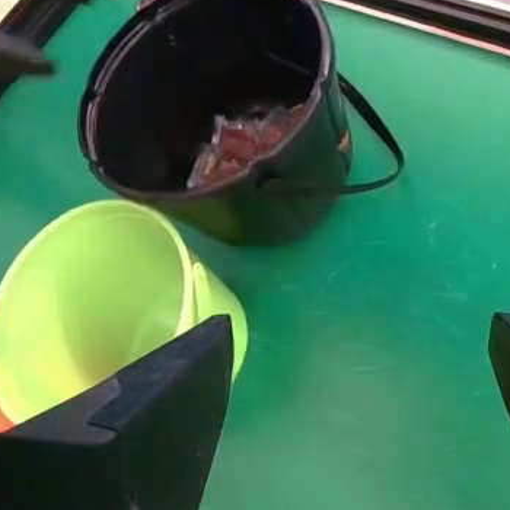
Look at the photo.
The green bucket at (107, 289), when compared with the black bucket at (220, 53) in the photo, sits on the left.
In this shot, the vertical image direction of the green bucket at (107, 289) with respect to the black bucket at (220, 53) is down.
